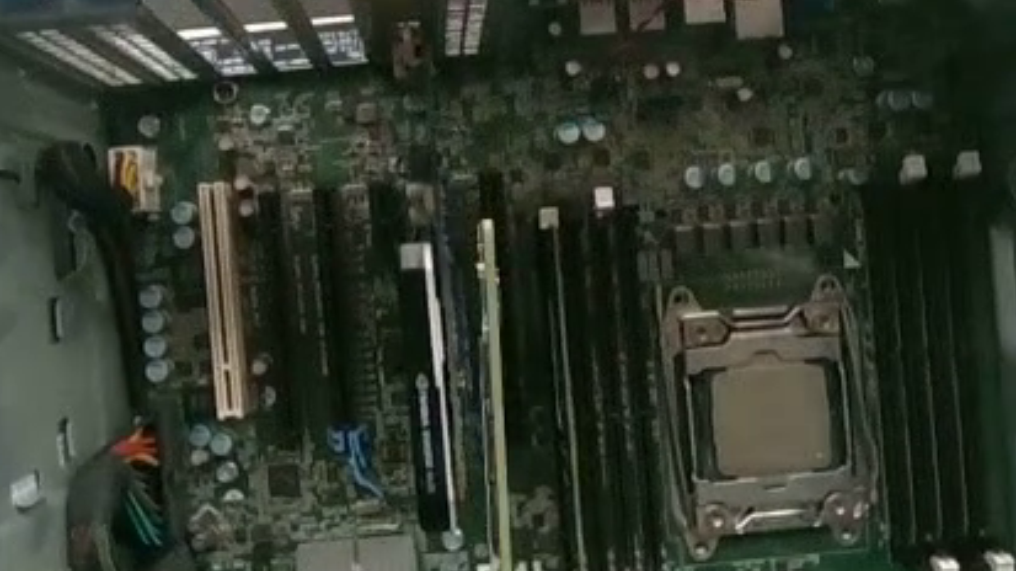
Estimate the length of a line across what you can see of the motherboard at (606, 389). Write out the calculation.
Real size ≈ 30.7 cm
Edges: (178, 428), (992, 355)
Apparent size = sqrt((992 - 178)^2 + (428 - 355)^2) = 817 px
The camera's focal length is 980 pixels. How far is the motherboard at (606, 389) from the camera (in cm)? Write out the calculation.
Distance from the camera = focal length * real size / apparent size = 980 * 30.7 / 817 = 36.8 cm
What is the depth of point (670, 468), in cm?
36.6
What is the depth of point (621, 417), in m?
0.364
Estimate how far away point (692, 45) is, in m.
0.365
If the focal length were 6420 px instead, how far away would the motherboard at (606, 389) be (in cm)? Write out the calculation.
Distance from the camera = focal length * real size / apparent size = 6420 * 30.7 / 817 = 241.2 cm
